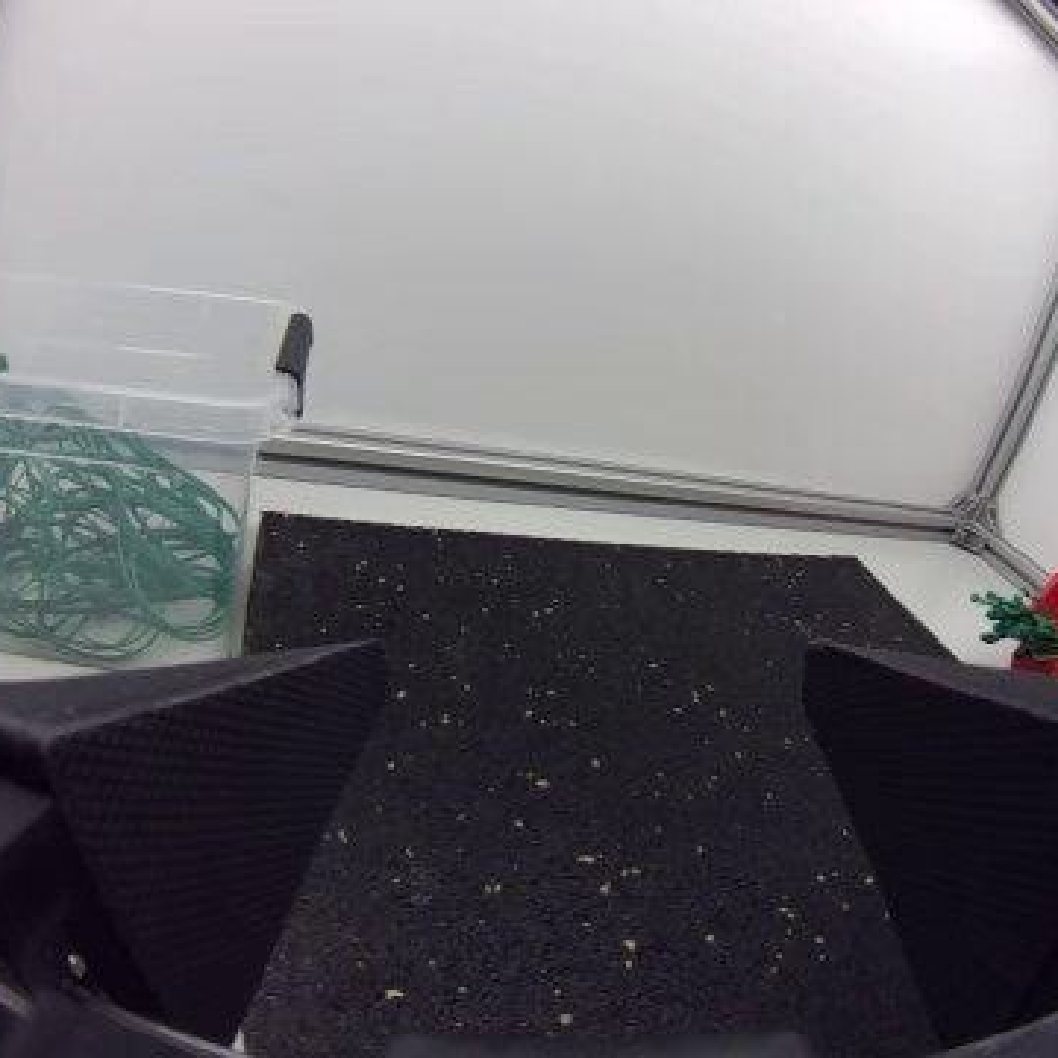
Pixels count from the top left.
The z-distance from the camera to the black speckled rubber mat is 31.7 centimeters.
